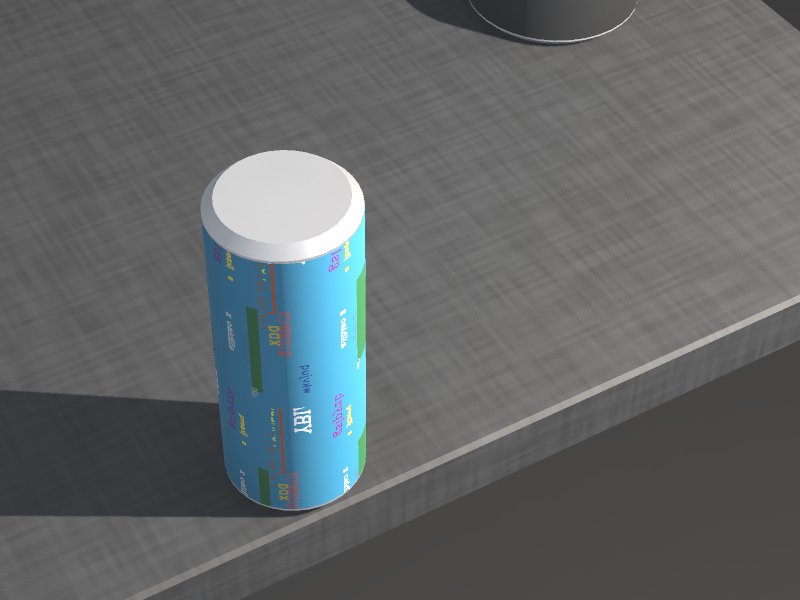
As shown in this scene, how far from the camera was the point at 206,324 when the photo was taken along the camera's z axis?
70.3 centimetres

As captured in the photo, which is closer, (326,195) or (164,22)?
(326,195)

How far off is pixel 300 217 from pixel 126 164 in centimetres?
24.1

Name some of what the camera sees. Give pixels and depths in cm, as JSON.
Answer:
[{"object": "can", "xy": [288, 325], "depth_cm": 56.3}]

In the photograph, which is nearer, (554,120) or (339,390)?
(339,390)

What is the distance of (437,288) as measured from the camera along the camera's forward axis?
2.360ft

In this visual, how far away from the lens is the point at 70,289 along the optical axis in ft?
2.35

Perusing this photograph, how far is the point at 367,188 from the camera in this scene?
0.76 meters

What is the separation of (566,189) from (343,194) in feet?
0.74

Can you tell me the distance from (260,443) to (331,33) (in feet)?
0.97

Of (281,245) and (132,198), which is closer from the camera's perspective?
(281,245)

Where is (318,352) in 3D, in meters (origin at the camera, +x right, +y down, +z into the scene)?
(-0.027, 0.017, 0.576)

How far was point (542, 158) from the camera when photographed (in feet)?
2.55

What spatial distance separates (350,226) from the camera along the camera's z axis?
55.2cm

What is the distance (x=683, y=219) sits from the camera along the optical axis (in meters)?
0.75

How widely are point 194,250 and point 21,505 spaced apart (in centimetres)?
14.6

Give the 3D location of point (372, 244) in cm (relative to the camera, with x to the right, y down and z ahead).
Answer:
(-1.2, -2.4, 73.8)

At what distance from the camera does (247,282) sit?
1.812ft
